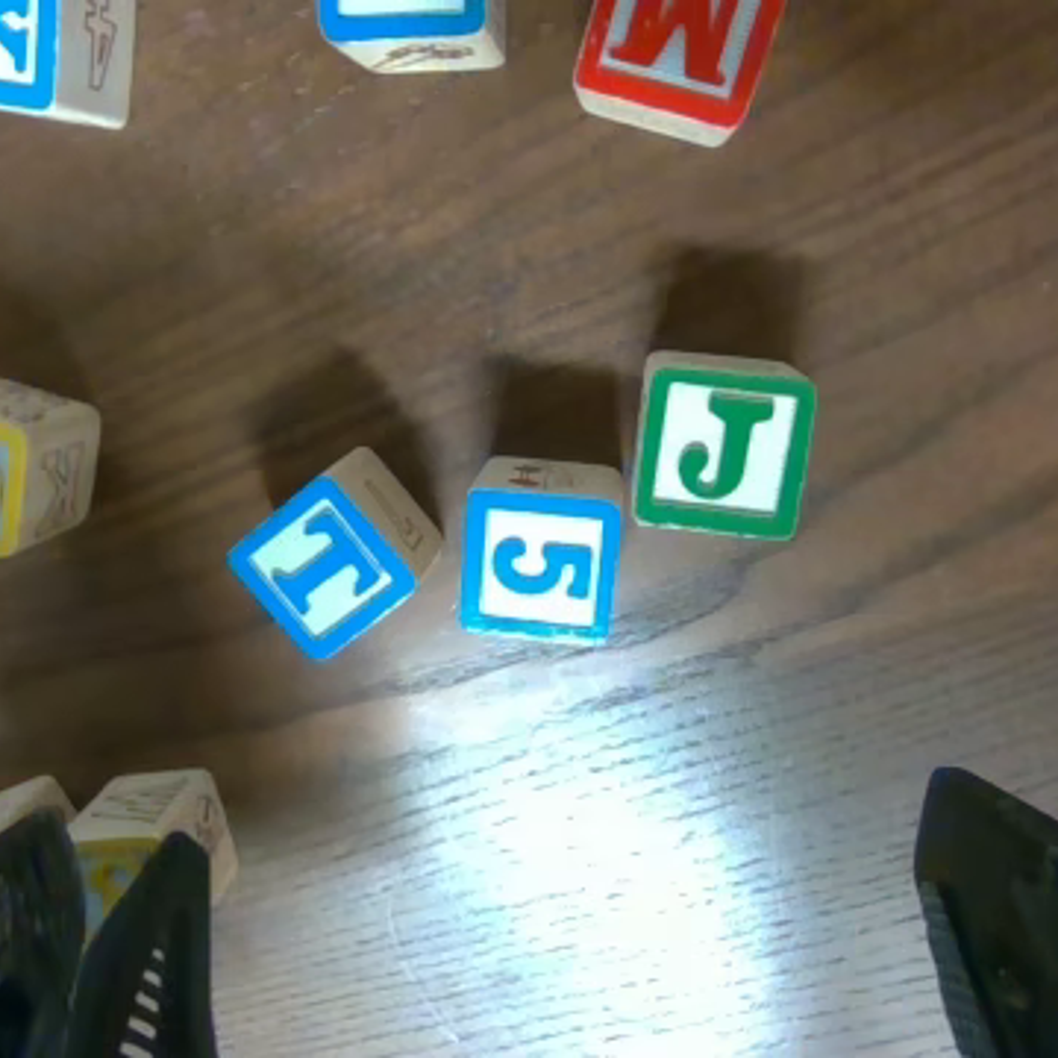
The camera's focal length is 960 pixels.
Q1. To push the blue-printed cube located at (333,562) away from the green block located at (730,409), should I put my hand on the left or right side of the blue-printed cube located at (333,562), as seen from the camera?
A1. Right.

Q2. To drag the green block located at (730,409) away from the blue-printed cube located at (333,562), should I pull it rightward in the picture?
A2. Yes.

